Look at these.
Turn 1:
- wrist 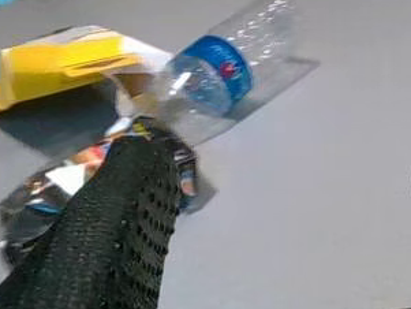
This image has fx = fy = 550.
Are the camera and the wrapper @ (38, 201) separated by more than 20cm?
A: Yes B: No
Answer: A
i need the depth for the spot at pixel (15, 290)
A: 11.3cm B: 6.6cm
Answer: B
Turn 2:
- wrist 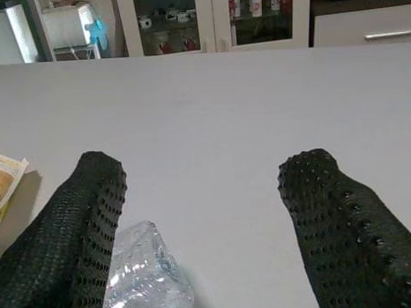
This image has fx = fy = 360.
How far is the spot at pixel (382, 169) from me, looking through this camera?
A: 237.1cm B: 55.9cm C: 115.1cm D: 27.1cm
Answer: D
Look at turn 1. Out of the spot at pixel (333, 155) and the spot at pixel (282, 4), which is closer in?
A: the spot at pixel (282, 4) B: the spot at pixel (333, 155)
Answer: B
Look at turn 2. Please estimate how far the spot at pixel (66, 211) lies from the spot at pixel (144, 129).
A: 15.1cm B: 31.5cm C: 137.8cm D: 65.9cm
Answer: B
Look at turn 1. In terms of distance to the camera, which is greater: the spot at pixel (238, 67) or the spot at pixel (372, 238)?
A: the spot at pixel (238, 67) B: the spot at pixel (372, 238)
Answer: A
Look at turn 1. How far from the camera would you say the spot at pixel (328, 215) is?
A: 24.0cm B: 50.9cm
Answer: A
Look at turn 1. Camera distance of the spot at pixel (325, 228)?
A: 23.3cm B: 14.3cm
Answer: A
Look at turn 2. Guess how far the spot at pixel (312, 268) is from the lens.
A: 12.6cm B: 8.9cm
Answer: B
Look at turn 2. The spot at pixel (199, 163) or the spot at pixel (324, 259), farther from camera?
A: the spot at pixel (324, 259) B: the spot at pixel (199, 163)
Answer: B
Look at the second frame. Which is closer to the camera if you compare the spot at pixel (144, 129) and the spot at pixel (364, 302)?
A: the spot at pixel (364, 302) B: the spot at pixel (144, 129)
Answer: A
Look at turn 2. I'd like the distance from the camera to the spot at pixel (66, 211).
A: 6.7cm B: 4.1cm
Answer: A
